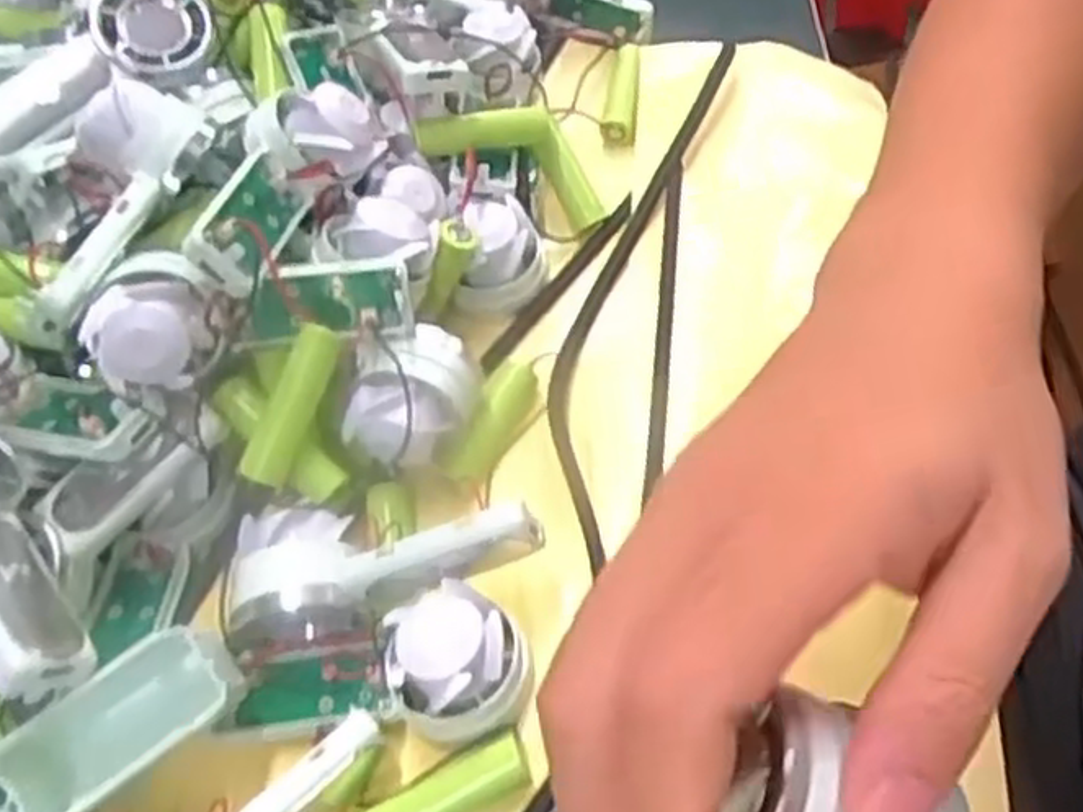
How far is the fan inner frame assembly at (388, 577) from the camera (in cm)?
32.7
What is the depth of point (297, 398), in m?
0.33
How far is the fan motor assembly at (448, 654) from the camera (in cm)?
31.4
